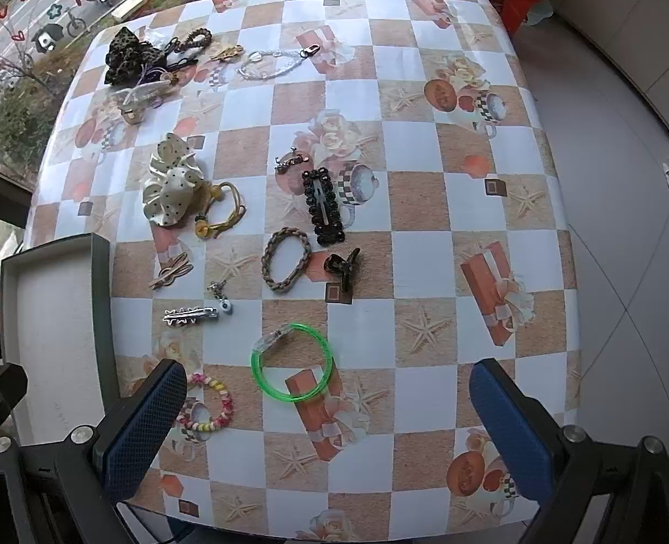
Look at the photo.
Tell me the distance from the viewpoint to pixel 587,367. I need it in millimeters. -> 808 mm
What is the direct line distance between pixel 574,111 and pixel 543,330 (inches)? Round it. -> 47 in
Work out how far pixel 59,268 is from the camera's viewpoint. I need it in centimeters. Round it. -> 33 cm
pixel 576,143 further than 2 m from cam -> No
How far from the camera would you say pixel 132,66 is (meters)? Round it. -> 0.36 m
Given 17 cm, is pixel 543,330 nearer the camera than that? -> No
